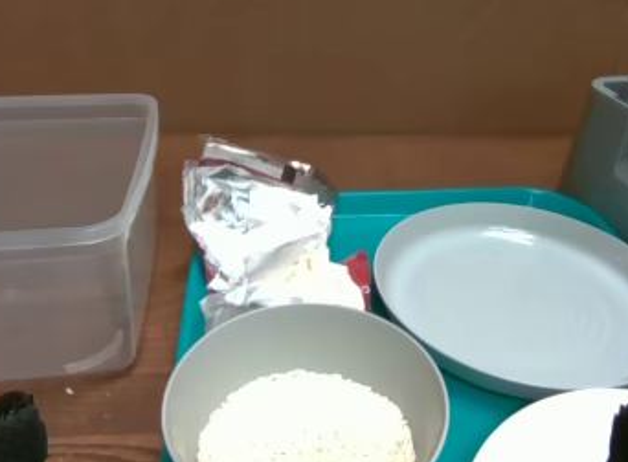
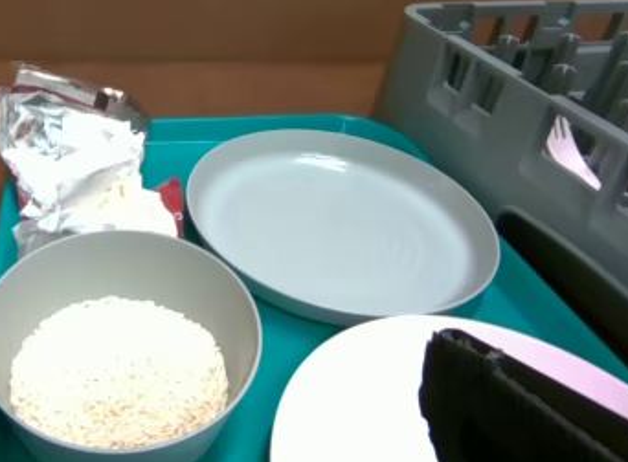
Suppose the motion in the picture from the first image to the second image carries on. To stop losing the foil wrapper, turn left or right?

Left

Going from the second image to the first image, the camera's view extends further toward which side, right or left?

Left

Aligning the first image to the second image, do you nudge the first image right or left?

Left

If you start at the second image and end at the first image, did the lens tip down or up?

Up

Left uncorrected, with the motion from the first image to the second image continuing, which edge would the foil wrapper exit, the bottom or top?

Top

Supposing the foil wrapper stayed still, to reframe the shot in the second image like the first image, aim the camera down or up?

Up

